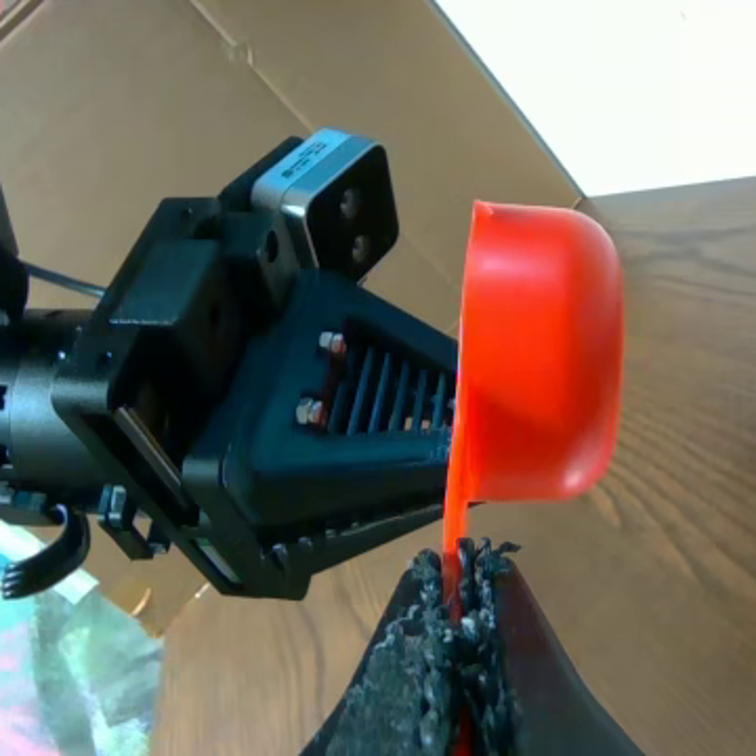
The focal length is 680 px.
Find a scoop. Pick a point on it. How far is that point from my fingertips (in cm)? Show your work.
Where the fingertips would meet: at (439, 625), depth ≈ 9.5 cm
Scoop: at (542, 292), depth ≈ 10.2 cm
Forward = object depth − fingertip depth = 10.2 − 9.5 = 0.7 cm
Right of the fingertips ≈ 1.5 cm
Down from the fingertips ≈ -4.7 cm
Distance = √(forward² + right² + down²) = √(0.7² + 1.5² + (-4.7)²) = 5.0 cm
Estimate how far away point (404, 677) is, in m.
0.068
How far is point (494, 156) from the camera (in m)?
0.901
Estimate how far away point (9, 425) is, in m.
0.162
